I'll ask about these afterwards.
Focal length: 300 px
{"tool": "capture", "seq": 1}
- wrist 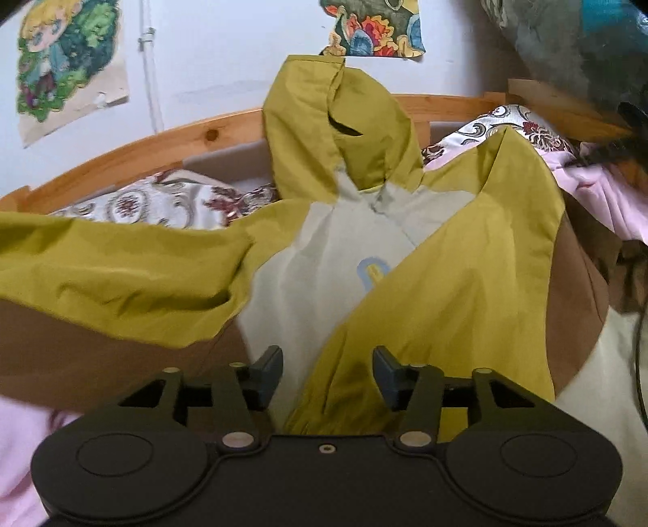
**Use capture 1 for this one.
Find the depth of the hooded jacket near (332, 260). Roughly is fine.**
The depth is 286 millimeters.

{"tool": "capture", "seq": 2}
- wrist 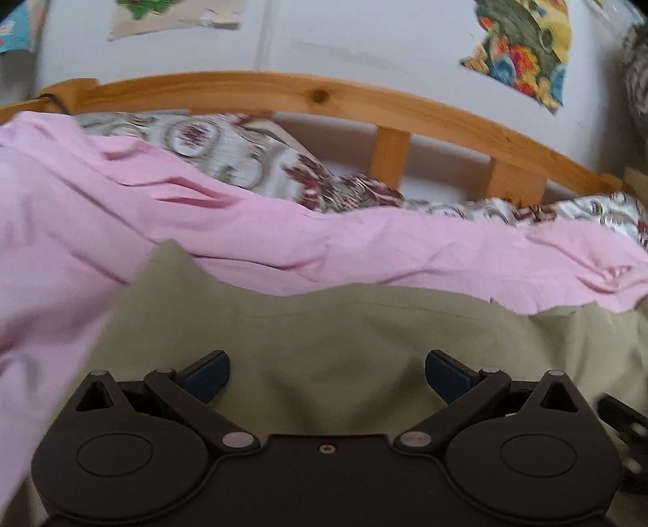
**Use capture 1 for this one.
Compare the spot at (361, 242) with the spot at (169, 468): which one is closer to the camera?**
The nearer one is the spot at (169, 468).

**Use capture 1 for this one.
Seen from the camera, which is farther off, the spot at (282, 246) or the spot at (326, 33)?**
The spot at (326, 33) is the more distant one.

